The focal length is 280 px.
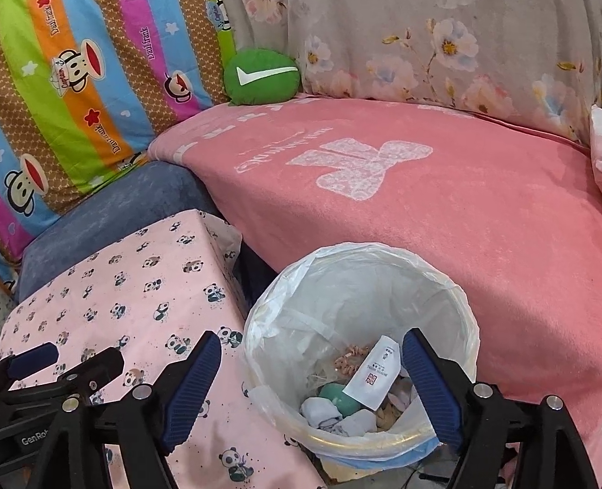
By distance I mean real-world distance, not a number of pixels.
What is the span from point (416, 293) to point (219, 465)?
310 mm

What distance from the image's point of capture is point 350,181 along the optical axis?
0.45 meters

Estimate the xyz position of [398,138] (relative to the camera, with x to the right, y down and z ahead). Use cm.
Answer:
(22.3, -24.9, 58.7)

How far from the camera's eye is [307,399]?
14.70 inches

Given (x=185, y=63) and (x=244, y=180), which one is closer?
(x=244, y=180)

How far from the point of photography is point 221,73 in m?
1.10

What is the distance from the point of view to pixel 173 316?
34.3 centimetres

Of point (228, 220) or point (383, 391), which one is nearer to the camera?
point (383, 391)

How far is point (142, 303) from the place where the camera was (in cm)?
37.1

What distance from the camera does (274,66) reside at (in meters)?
1.08

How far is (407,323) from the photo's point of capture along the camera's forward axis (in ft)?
1.24

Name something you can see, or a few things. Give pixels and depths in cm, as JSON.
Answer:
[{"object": "panda cloth", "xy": [153, 284], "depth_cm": 40.0}, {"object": "bin", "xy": [423, 270], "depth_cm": 31.7}, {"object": "white slip", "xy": [375, 378], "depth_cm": 36.9}]

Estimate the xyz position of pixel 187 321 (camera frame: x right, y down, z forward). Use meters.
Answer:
(-0.149, 0.098, 0.333)

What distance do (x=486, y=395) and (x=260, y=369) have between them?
9.09 inches

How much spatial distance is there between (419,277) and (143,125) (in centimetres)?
113.0

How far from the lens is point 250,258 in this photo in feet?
2.43

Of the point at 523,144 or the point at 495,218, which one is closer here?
the point at 495,218

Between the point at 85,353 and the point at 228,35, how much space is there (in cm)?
134.7
